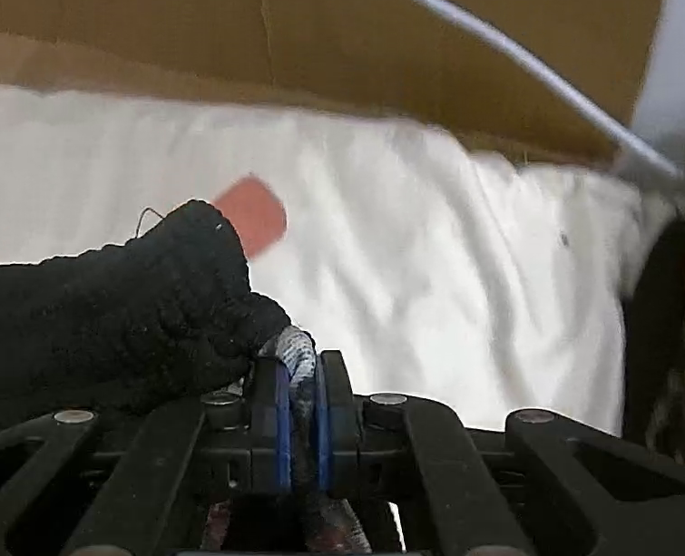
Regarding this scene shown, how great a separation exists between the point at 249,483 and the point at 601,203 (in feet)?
1.009

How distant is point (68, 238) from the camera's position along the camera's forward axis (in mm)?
349

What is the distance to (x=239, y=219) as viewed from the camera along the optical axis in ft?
1.162

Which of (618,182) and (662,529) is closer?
(662,529)

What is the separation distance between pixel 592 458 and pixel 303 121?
1.101 feet

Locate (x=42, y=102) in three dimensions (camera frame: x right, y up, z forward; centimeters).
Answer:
(-20.8, 11.8, 42.5)

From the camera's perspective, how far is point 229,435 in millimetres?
92

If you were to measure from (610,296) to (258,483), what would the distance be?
25.7 centimetres

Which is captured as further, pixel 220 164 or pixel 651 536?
pixel 220 164

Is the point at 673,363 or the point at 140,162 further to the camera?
the point at 140,162

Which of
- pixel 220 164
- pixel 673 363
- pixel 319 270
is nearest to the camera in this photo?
pixel 673 363

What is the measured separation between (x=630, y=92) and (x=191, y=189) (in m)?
0.250

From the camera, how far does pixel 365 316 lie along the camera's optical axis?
0.314m

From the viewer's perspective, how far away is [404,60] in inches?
14.69

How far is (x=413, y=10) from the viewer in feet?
1.128

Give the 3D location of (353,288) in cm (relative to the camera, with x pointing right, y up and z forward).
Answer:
(0.5, -0.5, 32.3)

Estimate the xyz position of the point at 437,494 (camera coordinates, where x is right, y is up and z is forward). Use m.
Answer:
(0.010, -0.024, 0.071)

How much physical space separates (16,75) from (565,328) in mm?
437

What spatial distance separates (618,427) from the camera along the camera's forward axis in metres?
0.259

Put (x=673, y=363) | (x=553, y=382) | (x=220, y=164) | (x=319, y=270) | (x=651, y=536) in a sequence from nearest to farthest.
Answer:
(x=651, y=536) < (x=673, y=363) < (x=553, y=382) < (x=319, y=270) < (x=220, y=164)

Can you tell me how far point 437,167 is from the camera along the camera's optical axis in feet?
1.149

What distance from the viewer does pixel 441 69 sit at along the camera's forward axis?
1.203 ft
